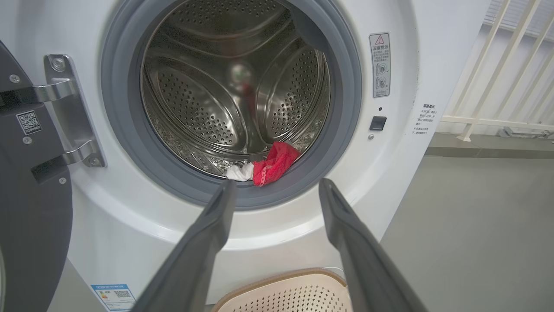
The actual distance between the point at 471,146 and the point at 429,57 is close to 162.3 cm.
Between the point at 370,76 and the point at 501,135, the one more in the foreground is the point at 370,76.
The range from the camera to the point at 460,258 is 84.7 cm.
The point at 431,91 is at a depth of 29.8 cm.
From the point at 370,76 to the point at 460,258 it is 97.9 cm.
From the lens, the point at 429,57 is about 27.2 cm away.
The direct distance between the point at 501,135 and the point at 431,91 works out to 193.7 cm.
